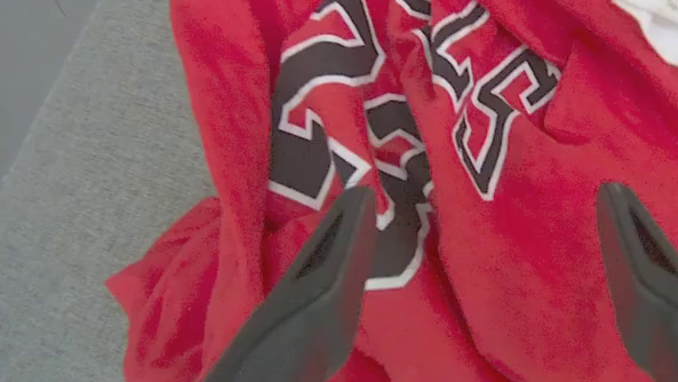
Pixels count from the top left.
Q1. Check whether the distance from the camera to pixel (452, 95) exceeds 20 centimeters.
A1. no

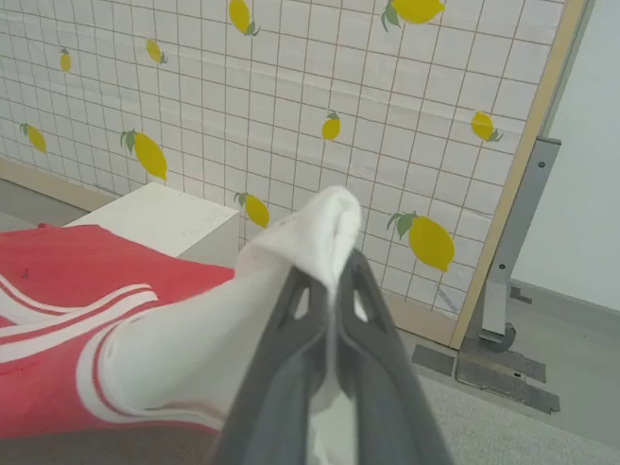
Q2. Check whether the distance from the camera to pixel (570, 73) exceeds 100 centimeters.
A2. no

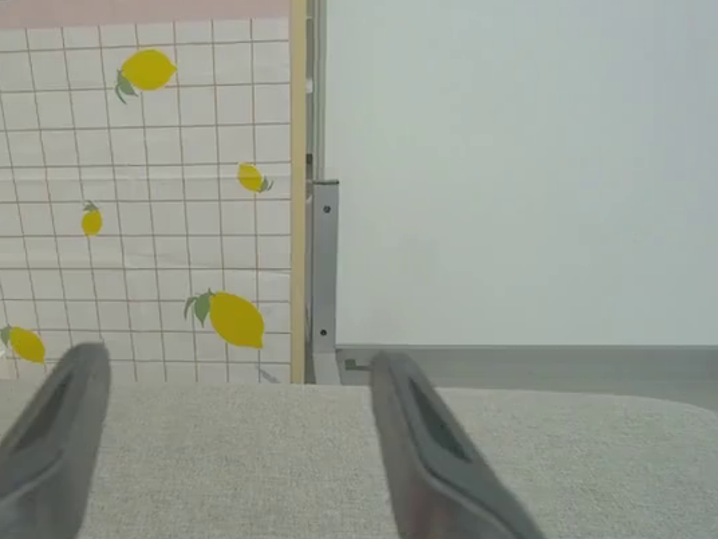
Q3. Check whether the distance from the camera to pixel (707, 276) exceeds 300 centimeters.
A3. no

